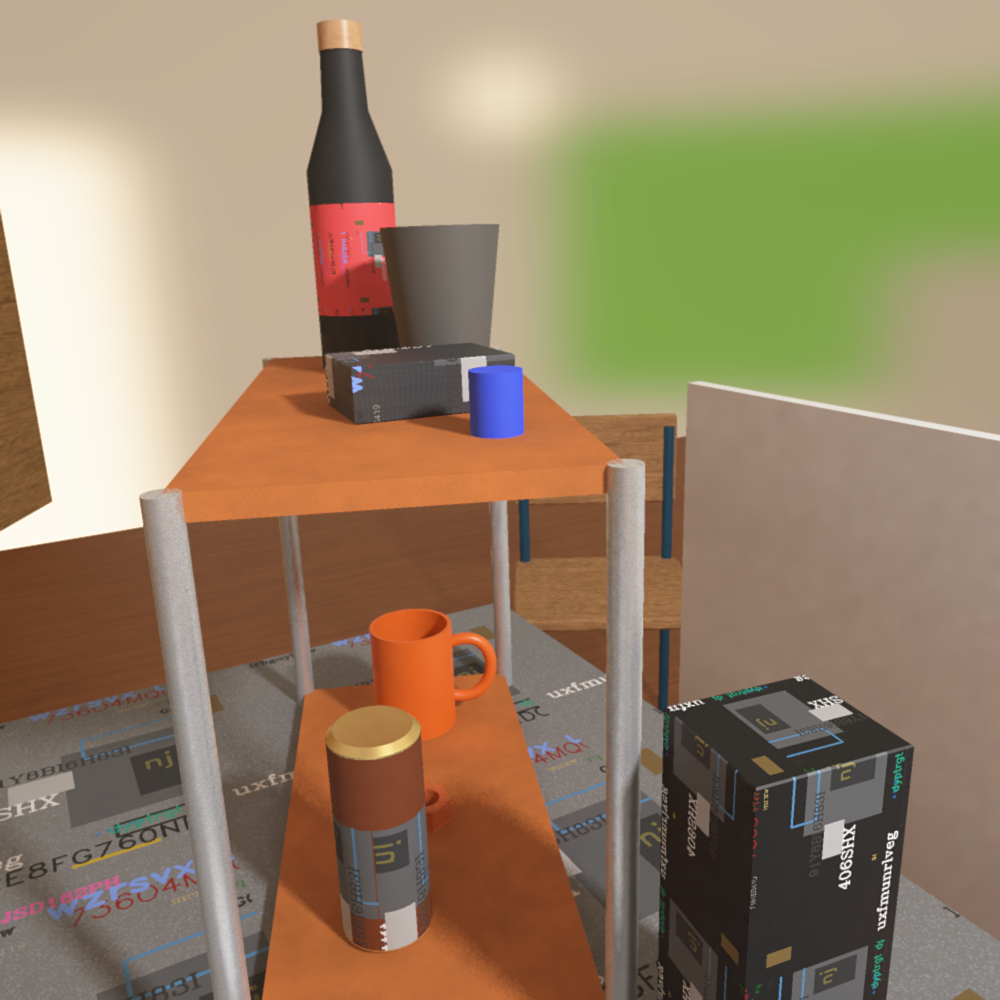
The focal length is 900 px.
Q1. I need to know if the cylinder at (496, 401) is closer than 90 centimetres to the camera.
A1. yes

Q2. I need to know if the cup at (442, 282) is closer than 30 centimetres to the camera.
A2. no

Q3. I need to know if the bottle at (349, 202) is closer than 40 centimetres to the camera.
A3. no

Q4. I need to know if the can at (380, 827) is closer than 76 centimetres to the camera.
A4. yes

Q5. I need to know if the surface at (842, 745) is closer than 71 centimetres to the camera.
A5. yes

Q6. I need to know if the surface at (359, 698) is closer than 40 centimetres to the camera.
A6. no

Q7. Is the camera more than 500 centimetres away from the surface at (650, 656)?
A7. no

